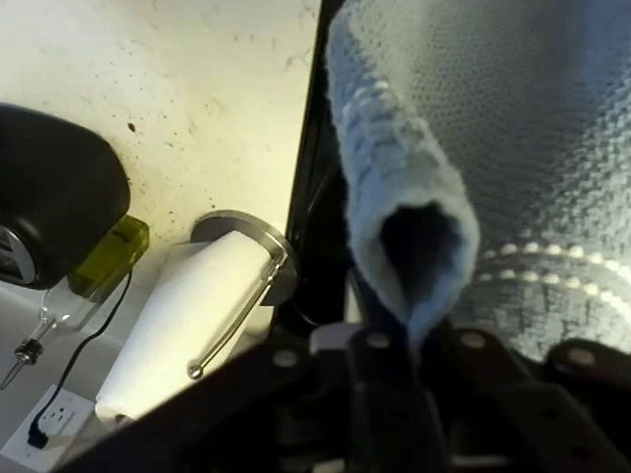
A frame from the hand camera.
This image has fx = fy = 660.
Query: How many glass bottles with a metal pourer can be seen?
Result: One
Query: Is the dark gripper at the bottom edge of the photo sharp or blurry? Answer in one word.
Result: Blurry
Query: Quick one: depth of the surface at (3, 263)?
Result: The distance between the camera and the surface at (3, 263) comes out to 81.5 centimetres.
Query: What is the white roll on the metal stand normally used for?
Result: Wiping up spills and drying things
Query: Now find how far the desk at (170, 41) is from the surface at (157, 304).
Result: The surface at (157, 304) and the desk at (170, 41) are 31.4 centimetres apart.
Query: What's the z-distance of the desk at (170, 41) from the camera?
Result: The estimated depth of the desk at (170, 41) from the camera is 73.4 centimetres.
